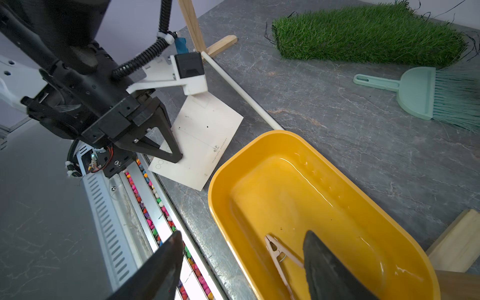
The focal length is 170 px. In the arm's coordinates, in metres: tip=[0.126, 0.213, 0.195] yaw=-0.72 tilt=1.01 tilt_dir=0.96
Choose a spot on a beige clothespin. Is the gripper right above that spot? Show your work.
Beige clothespin: at (276, 255)
Where the gripper would land: (263, 249)
Offset right in the picture ≈ 0.018 m
Offset up in the picture ≈ -0.007 m
Picture right, in the arm's axes = (cos(yaw), sin(yaw)) = (cos(-0.72), sin(-0.72)) = (0.752, -0.659)
Picture up, in the arm's axes = (-sin(yaw), cos(yaw)) = (0.659, 0.752)
Move = offset right · picture right + offset up · picture up = 0.018 · (0.752, -0.659) + (-0.007) · (0.659, 0.752) = (0.009, -0.017) m
Goal = tip + move = (0.126, 0.213) + (0.009, -0.017) = (0.135, 0.196) m
Length of the move = √(0.009² + (-0.017)²) = 0.019 m
Lined up (within 0.02 m)? 0.019 < 0.02, so yes
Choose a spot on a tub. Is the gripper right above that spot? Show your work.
Tub: at (215, 202)
Where the gripper would land: (263, 249)
Offset right in the picture ≈ -0.062 m
Offset up in the picture ≈ 0.054 m
Picture right, in the arm's axes = (cos(yaw), sin(yaw)) = (cos(-0.72), sin(-0.72)) = (0.752, -0.659)
Picture up, in the arm's axes = (-sin(yaw), cos(yaw)) = (0.659, 0.752)
Move = offset right · picture right + offset up · picture up = -0.062 · (0.752, -0.659) + 0.054 · (0.659, 0.752) = (-0.011, 0.081) m
Goal = tip + move = (0.126, 0.213) + (-0.011, 0.081) = (0.115, 0.294) m
Length of the move = √((-0.011)² + 0.081²) = 0.082 m
Lined up (within 0.02 m)? 0.082 ≥ 0.02, so no
